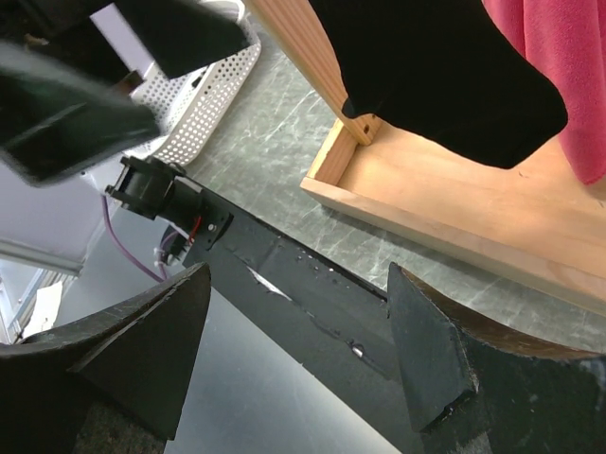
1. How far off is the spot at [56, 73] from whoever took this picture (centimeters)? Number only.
15
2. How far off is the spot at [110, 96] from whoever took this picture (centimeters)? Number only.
15
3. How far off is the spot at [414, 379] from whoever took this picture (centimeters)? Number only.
11
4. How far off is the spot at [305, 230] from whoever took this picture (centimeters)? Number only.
51
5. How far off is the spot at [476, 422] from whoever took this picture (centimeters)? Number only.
7
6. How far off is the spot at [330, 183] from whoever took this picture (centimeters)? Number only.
49
